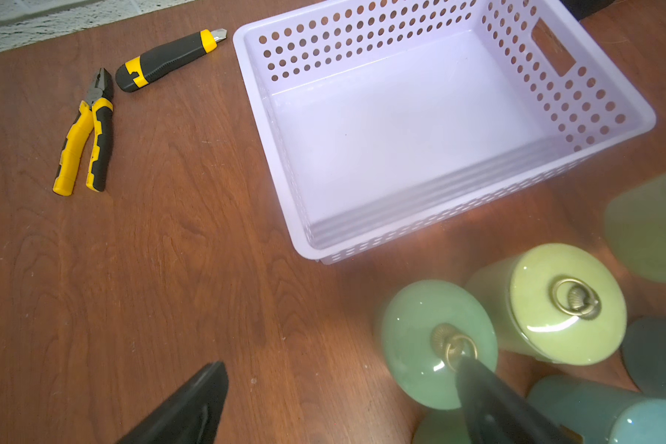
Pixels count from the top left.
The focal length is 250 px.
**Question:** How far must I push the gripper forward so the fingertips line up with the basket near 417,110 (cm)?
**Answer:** 29.4 cm.

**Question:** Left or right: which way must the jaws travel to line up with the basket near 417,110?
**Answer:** Right.

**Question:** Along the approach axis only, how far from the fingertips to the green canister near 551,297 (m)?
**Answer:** 0.069 m.

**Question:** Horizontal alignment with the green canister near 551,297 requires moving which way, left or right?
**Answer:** Right.

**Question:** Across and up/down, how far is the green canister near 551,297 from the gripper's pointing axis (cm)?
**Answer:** 14.2 cm right, 2.9 cm down.

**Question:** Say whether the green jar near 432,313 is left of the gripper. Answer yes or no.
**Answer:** No.

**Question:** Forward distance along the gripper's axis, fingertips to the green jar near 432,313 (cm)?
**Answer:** 6.5 cm.

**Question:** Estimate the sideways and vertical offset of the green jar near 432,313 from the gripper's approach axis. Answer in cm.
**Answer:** 6.0 cm right, 3.8 cm down.

